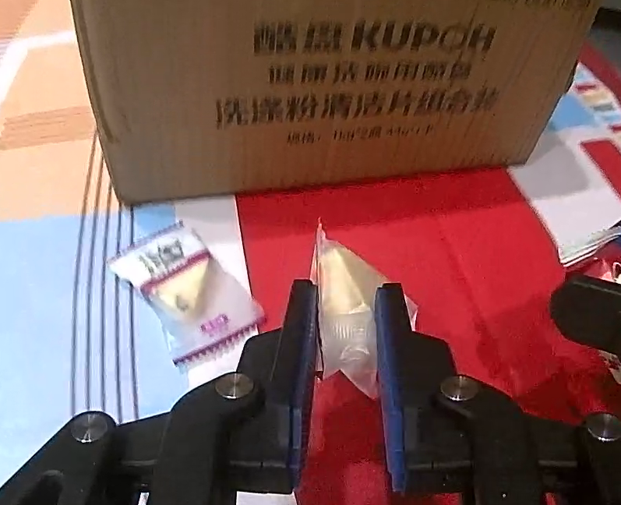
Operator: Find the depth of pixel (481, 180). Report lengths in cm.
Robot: Its depth is about 25.7 cm.
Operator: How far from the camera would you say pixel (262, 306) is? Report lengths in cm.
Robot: It's 20.3 cm away.
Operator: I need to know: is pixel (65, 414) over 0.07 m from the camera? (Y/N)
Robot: Y
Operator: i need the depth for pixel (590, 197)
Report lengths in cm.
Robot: About 25.5 cm.
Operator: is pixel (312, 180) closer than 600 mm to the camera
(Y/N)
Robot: Y
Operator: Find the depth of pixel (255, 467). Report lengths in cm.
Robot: Depth: 7.2 cm.
